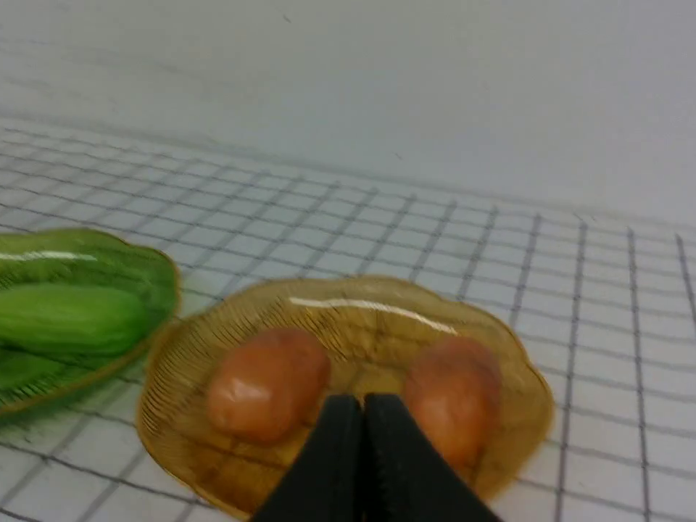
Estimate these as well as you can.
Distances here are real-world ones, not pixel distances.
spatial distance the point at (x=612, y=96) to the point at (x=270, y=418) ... 523 millimetres.
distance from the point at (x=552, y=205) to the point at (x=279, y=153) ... 345 millimetres.
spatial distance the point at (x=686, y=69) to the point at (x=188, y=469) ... 598 millimetres.
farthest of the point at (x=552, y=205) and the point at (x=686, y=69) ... The point at (x=552, y=205).
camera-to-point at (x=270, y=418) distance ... 370 millimetres.
